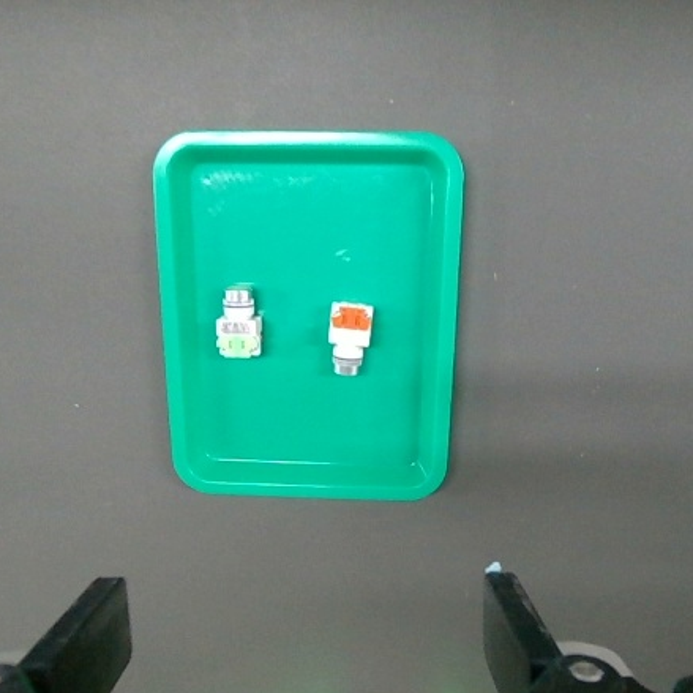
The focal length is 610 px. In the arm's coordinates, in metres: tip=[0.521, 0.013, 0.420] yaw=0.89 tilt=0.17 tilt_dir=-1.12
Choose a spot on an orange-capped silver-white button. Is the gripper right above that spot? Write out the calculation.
Orange-capped silver-white button: at (349, 335)
Spot straight below the gripper: (367, 346)
Error right in the picture ≈ -0.016 m
Error up in the picture ≈ 0.010 m
Picture right, in the arm's axes = (cos(yaw), sin(yaw)) = (cos(0.89), sin(0.89)) = (0.629, 0.777)
Picture up, in the arm's axes = (-sin(yaw), cos(yaw)) = (-0.777, 0.629)
Move = error right × picture right + error up × picture up = -0.016 × (0.629, 0.777) + 0.010 × (-0.777, 0.629) = (-0.018, -0.006) m
Goal = tip + move = (0.521, 0.013) + (-0.018, -0.006) = (0.503, 0.007) m
Length of the move = √((-0.018)² + (-0.006)²) = 0.019 m
Lined up (within 0.02 m)? 0.019 < 0.02, so yes
